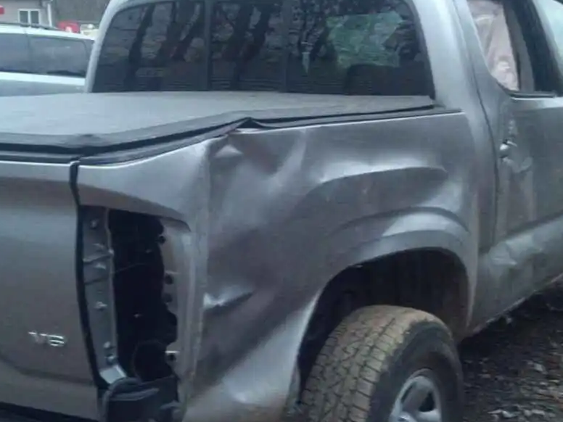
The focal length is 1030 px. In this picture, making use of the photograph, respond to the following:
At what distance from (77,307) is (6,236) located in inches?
10.2

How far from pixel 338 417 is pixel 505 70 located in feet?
6.47

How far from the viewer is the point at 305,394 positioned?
10.1 feet

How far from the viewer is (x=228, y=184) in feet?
8.57

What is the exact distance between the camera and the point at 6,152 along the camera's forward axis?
2.49 m

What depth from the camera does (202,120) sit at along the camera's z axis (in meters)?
2.64

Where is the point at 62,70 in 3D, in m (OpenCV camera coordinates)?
(-2.54, -1.62, 11.96)

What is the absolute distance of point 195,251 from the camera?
247 cm

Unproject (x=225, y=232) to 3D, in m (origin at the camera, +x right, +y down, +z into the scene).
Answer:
(-0.14, 0.05, 2.58)

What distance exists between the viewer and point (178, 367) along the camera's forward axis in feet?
8.23

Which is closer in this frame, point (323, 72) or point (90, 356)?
point (90, 356)

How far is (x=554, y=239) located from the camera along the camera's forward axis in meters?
4.69

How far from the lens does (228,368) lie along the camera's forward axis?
8.74 ft

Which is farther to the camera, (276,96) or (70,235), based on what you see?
(276,96)

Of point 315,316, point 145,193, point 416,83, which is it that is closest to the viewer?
point 145,193

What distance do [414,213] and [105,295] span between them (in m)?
1.31

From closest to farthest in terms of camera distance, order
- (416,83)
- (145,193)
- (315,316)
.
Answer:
(145,193)
(315,316)
(416,83)

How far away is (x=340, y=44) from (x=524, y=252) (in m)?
1.17

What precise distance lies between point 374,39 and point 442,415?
153cm

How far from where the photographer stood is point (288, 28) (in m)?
4.32

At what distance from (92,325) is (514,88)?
2549 mm

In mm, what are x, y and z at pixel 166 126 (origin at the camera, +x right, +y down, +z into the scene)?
(-283, -207, 2538)

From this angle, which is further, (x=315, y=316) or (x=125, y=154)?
(x=315, y=316)
